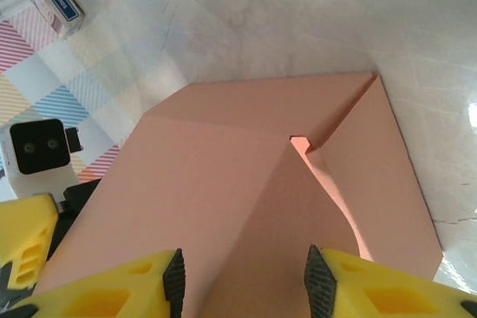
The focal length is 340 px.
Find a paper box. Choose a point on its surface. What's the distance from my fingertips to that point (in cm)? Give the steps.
Where the fingertips would meet: pixel (245, 267), depth: about 9.3 cm
Paper box: pixel (238, 174), depth: about 11.3 cm
Forward = object depth - fingertip depth = 11.3 - 9.3 = 2.0 cm
Right of the fingertips: about -0.2 cm
Down from the fingertips: about -2.3 cm
Straight-line distance = sqrt(forward^2 + right^2 + down^2) = sqrt(2.0^2 + (-0.2)^2 + (-2.3)^2) = 3.1 cm
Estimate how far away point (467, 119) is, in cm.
10.4
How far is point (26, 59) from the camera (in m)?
0.73
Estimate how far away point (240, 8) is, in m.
0.15
